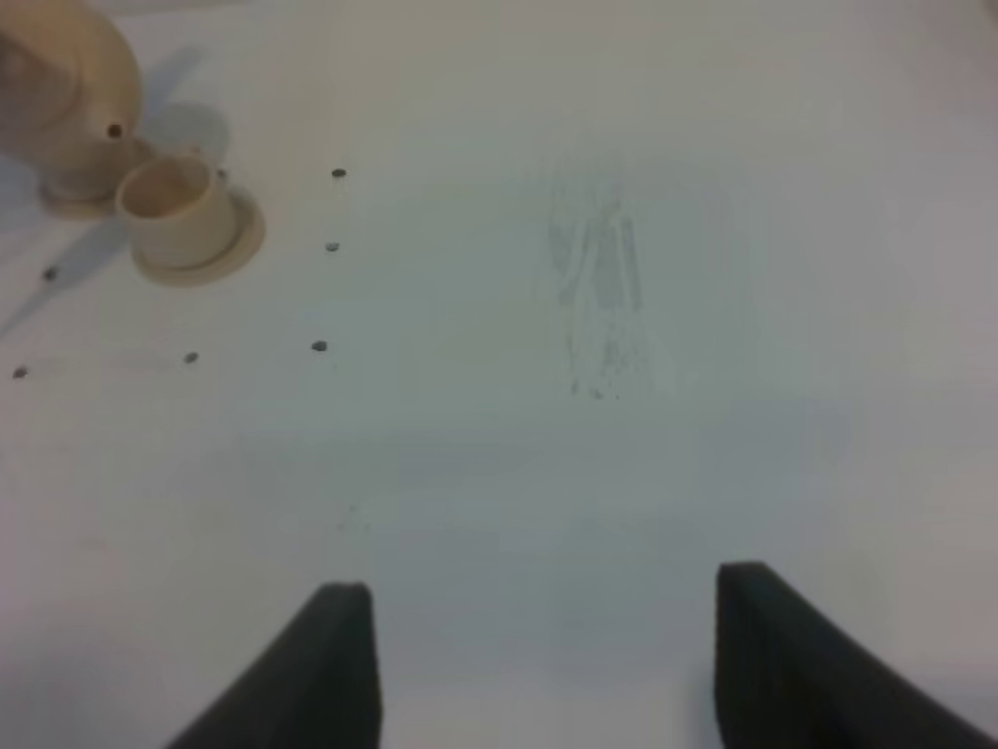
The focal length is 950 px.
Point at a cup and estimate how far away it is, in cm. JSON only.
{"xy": [164, 200], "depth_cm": 53.8}
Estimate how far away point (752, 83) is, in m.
0.592
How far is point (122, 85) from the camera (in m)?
0.503
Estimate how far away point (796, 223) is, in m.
0.513
